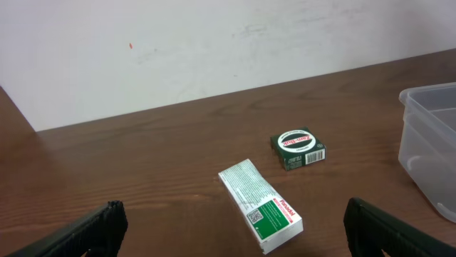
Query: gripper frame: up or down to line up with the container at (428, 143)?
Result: down
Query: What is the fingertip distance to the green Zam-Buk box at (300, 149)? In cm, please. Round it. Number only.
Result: 26
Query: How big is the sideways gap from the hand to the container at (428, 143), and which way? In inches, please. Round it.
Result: 8 to the right
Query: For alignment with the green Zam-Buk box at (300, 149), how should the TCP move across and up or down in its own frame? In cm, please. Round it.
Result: 10 to the right, 10 down
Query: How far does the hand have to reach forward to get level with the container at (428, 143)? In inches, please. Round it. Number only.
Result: 5
